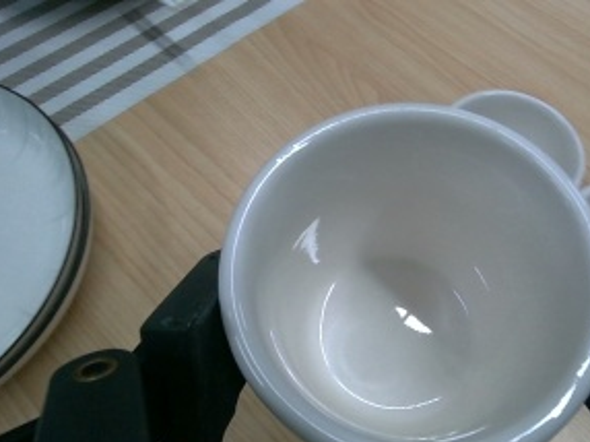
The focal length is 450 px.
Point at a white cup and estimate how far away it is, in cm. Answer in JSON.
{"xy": [419, 279], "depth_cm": 9.7}
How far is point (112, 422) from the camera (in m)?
0.055
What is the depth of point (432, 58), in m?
0.291
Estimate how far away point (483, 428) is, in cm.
6.8
